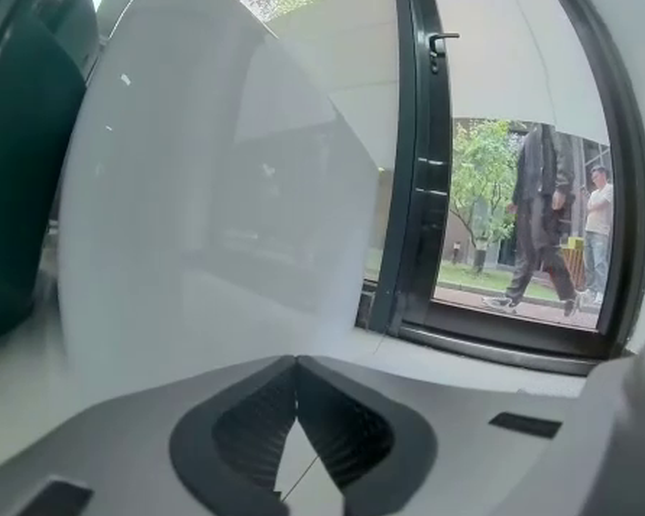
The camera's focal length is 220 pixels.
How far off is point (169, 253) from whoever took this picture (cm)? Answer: Roughly 24 cm.
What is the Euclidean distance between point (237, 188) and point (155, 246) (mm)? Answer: Roughly 150 mm.
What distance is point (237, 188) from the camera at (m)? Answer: Roughly 0.31 m.
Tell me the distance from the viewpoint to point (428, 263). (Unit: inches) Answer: Roughly 31 in.
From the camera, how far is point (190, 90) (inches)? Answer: Roughly 8 in.
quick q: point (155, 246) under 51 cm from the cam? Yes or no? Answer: Yes.
